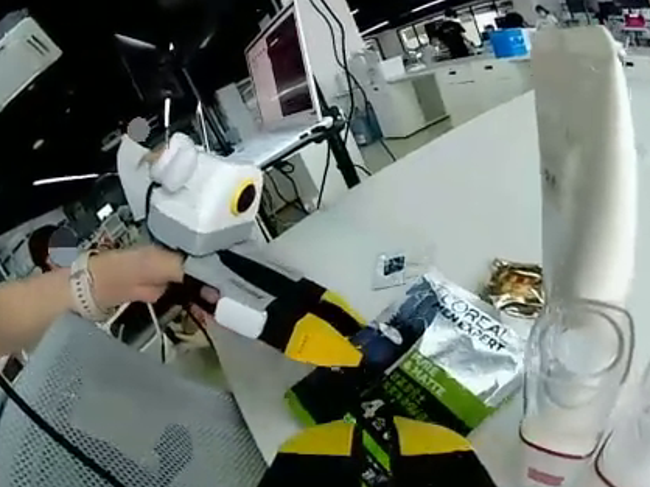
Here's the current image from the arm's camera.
The distance from the camera to the surface at (524, 77) is 1.96 m.
Seen from the camera, the surface at (363, 327) lies at a depth of 0.24 m.
Measured from the camera, the surface at (164, 366) is 0.25 m away.
Of the surface at (419, 17) and the surface at (359, 201), the shallower in depth is the surface at (359, 201).
Relative to the camera, the surface at (551, 451) sits at a depth of 0.06 m.
The estimated depth of the surface at (599, 367) from the camera is 0.05 m.
